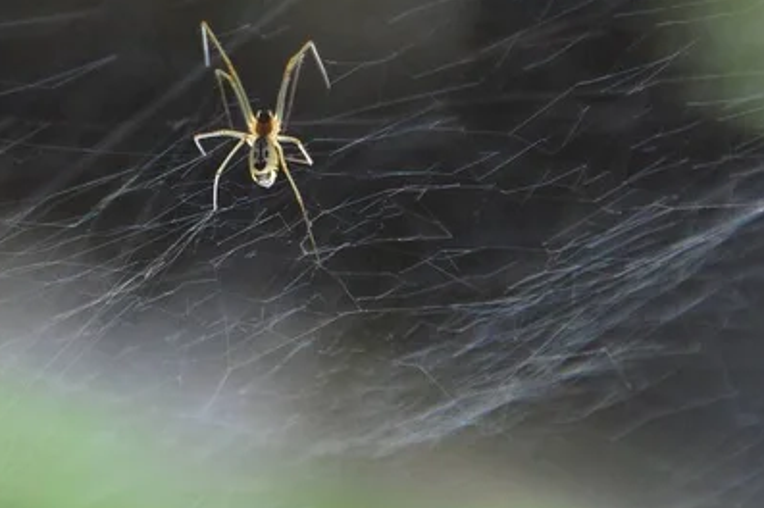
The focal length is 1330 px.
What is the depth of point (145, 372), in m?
0.083
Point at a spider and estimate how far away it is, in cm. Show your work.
Pixel: (260, 124)
Endpoints: (206, 22), (314, 253)
Apparent size = sqrt((314 - 206)**2 + (253 - 22)**2) = 255 px
Physical size ~ 1.5 cm
Distance = focal length * physical size / apparent size = 1330 * 1.5 / 255 = 7.8 cm
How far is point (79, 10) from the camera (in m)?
0.069
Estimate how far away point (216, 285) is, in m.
0.081
